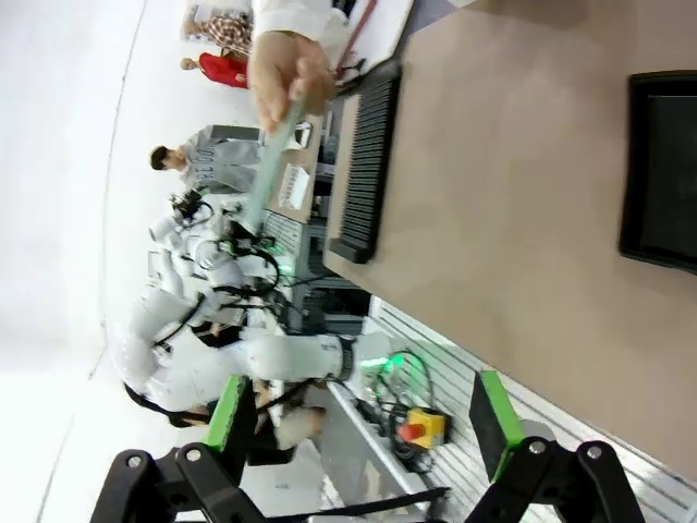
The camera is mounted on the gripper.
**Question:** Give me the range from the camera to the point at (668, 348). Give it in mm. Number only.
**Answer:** 283

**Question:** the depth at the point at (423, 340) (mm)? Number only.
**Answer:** 939

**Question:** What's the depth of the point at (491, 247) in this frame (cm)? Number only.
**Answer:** 53.9

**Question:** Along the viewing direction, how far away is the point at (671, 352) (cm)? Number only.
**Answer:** 27.9

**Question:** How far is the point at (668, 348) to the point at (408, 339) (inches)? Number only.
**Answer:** 28.9

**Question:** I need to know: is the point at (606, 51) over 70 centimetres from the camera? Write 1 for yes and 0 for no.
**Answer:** 0

